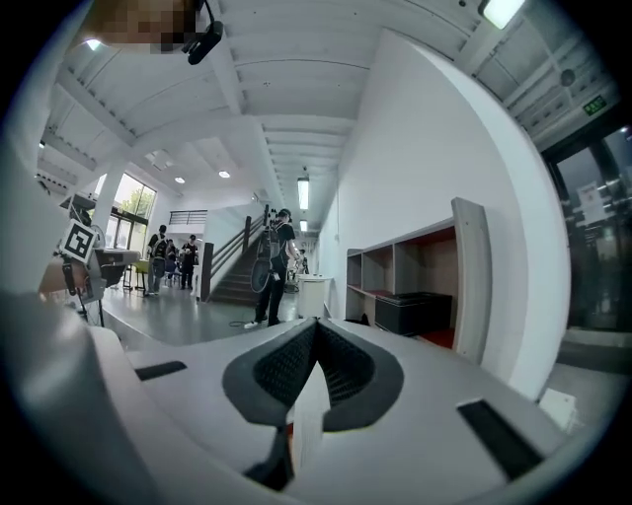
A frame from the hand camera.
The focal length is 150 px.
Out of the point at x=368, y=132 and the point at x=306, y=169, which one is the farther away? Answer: The point at x=306, y=169
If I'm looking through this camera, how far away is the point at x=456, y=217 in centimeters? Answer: Around 24.6 centimeters
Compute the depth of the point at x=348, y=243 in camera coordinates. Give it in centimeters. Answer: Around 161.5 centimeters
